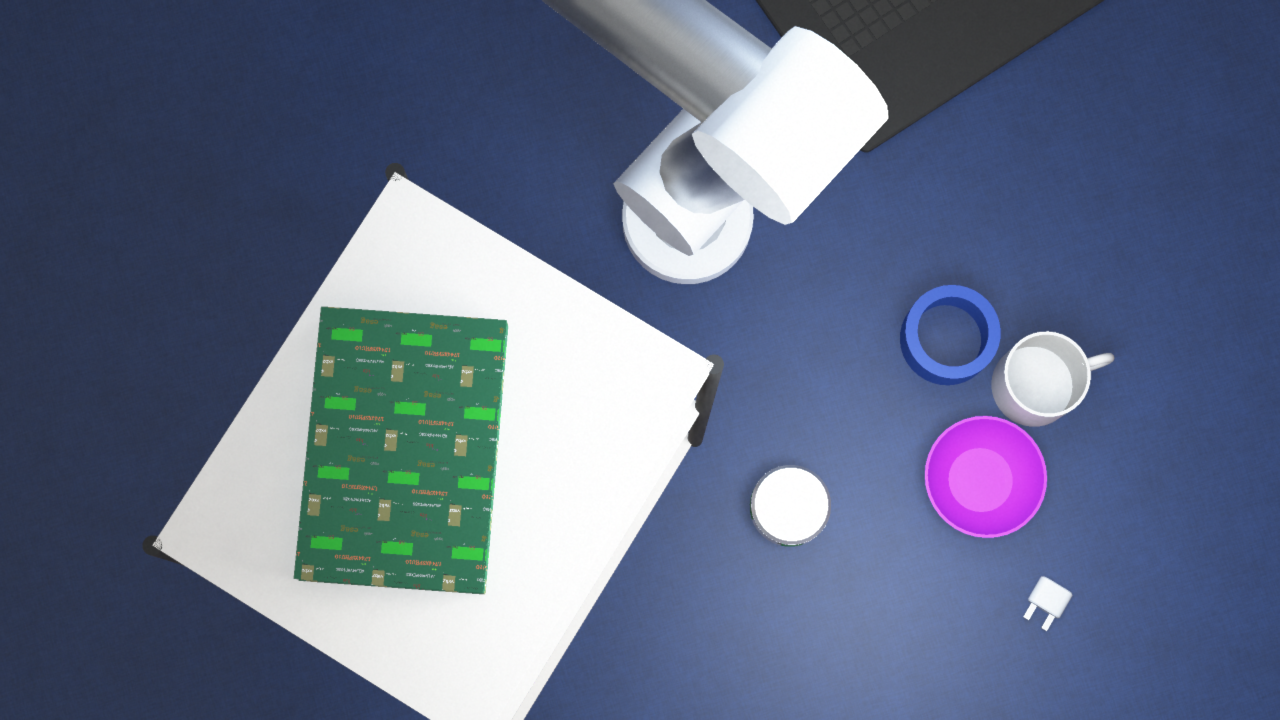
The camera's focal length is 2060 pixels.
How much distance separates the camera from the charger seen at x=1048, y=600, in meters? Roughly is fine. Number only.
2.2
Is the can seen at x=790, y=505 at less than 3.2 metres from the camera? True or false?
True
How far into the scene is the mug seen at x=1043, y=378, counting from the camera, in meters? Roughly is fine. Number only.
2.2
Depth estimate for pixel x=1039, y=32, please. In meters, please. Roughly is fine. Number only.
2.3
For this image, determine the depth of pixel x=664, y=442. In meters, please. Roughly is fine. Number only.
1.7
What is the distance between the camera and pixel x=851, y=46, in meters? Roughly is fine. Number only.
2.3
Roughly how far is the charger seen at x=1048, y=600 from the can seen at x=790, y=505 in the actual scene, in meters? Roughly is fine. Number only.
0.3
